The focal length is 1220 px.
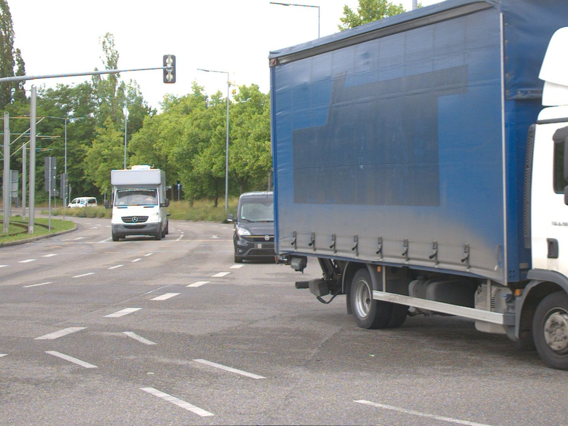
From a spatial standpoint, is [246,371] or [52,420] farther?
[246,371]

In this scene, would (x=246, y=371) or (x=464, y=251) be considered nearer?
(x=246, y=371)

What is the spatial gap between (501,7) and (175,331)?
5.99 meters

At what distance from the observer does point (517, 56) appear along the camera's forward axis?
1216cm

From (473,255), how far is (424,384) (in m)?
2.15

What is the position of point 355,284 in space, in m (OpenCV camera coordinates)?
(0.93, 0.93, 15.86)

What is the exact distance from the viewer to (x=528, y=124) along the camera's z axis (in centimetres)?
1176

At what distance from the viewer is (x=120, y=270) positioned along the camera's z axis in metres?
29.6

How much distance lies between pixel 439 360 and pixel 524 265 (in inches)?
53.7

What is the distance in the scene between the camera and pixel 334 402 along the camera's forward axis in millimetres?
9784

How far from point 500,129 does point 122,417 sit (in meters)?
5.07

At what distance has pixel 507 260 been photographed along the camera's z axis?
12142mm

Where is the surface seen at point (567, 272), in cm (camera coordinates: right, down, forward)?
(258, 54, 1113)

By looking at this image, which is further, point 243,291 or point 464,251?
point 243,291

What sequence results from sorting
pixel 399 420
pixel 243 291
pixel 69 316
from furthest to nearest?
pixel 243 291 > pixel 69 316 > pixel 399 420

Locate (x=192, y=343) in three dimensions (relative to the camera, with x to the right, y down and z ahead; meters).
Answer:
(-1.06, 1.49, 14.03)

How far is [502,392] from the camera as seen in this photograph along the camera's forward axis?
1034 centimetres

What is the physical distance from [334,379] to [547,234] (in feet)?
7.90

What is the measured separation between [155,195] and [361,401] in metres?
41.4

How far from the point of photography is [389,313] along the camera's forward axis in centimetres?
1539

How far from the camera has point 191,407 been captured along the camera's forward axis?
31.1 feet

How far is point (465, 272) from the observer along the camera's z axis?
12622 millimetres

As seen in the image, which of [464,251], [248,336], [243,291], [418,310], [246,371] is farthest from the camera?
[243,291]
